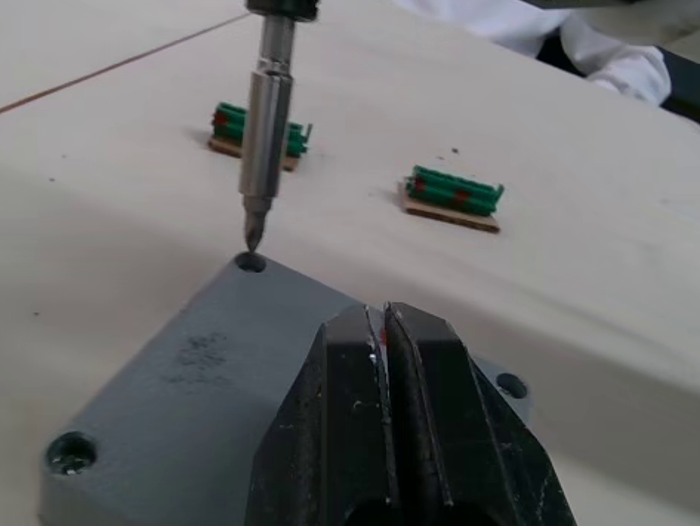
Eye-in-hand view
(1) How much distance separates the camera from the spot at x=629, y=280?
Solution: 30.7 centimeters
(2) How much distance separates the camera from the spot at x=104, y=212?
Solution: 21.7 centimeters
(3) How much distance separates the camera from the spot at x=569, y=292?
Solution: 27.9 centimeters
(4) How much distance separates the camera from the spot at x=299, y=305?
Solution: 13.5 centimeters
(5) How much distance separates the camera from the spot at x=555, y=488?
Solution: 6.4 centimeters
(6) How much distance separates the camera from the spot at x=247, y=347?
Solution: 12.0 centimeters
